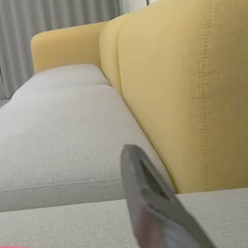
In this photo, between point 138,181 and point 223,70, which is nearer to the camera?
point 138,181

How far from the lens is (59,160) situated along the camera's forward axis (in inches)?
27.95

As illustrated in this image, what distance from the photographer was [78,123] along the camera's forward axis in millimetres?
946

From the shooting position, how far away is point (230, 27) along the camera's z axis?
562 mm

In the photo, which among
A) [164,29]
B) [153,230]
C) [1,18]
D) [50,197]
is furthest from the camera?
[1,18]

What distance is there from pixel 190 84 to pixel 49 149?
0.343 meters

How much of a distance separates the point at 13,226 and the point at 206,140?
1.170ft

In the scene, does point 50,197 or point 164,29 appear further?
point 164,29

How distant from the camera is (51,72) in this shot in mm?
2528

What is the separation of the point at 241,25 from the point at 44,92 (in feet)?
3.843

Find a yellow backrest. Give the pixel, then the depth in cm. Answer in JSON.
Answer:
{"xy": [247, 72], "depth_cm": 57.3}

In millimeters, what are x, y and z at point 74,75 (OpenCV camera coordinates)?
(-321, -320, 2174)

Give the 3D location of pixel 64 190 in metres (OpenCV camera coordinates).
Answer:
(-0.115, 0.130, 0.644)

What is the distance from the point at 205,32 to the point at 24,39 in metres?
3.379

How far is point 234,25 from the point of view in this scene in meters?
0.561

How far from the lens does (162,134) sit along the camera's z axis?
2.581 ft

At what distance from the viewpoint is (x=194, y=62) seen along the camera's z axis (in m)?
0.594

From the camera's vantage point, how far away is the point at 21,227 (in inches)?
16.63
